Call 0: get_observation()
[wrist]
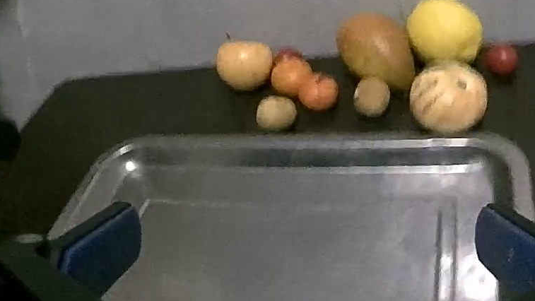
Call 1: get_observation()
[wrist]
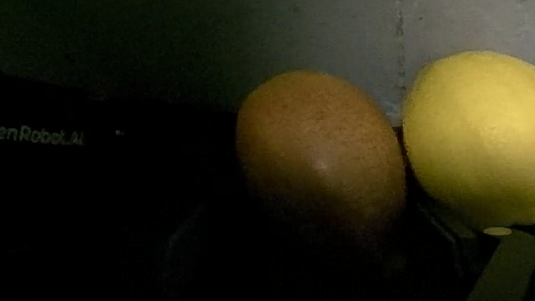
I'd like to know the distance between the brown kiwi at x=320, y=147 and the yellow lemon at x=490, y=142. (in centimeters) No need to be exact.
5
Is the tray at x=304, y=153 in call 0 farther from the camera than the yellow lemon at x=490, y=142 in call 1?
Yes
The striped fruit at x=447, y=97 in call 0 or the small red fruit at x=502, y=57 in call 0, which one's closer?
striped fruit
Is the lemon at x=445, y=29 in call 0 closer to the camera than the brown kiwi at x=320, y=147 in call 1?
No
